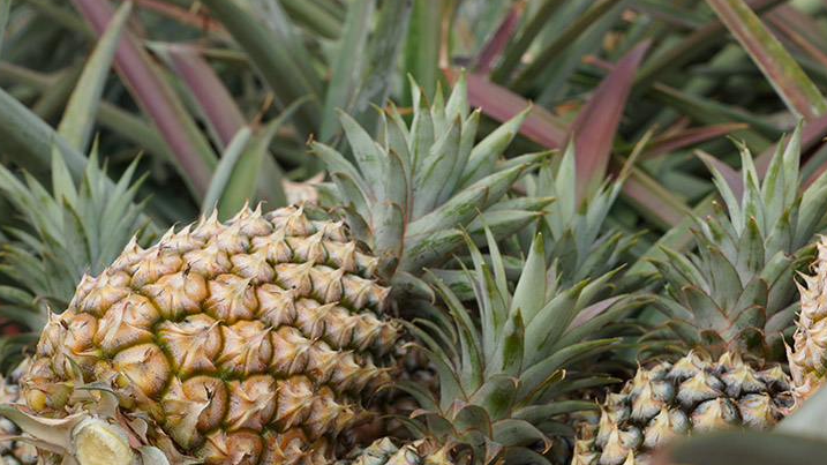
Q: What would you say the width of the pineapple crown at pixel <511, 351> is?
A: Somewhere near 4.0 inches.
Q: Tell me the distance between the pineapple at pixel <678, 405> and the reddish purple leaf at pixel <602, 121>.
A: I get 9.2 inches.
